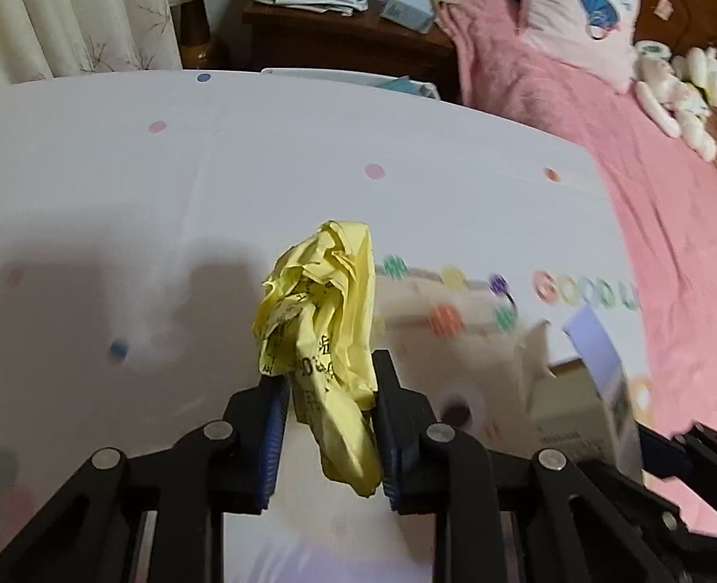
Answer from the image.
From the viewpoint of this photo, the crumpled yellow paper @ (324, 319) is 0.094 metres away.
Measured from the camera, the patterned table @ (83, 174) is 0.183 metres away.
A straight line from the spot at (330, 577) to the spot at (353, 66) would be 0.830 metres long.
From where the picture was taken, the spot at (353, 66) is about 0.696 metres away.
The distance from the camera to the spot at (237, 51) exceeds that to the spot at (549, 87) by 0.331 metres.
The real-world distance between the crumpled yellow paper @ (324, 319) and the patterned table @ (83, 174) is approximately 0.205 metres.
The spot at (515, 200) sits 0.246 metres from the camera.
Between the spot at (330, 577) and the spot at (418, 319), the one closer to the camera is the spot at (330, 577).
